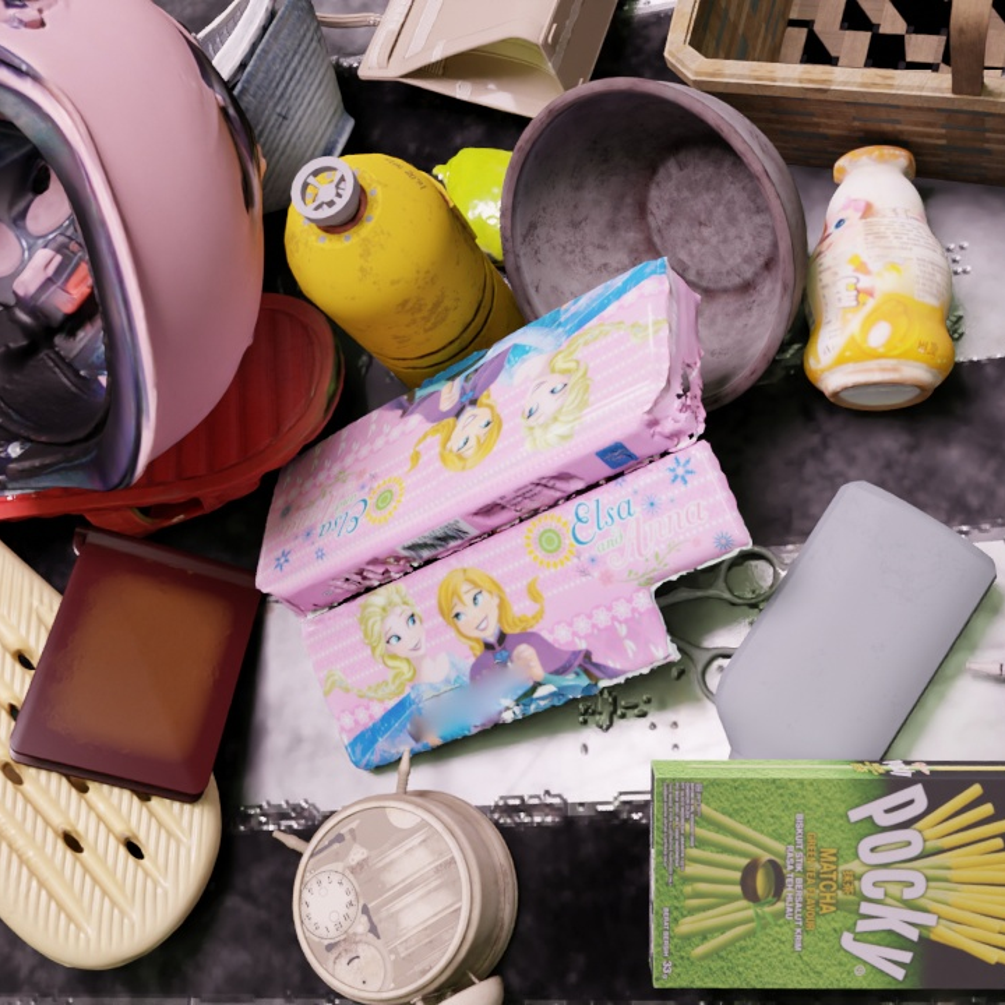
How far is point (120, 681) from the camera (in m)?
0.581
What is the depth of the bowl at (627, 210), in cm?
56.0
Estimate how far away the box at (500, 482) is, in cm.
53.6
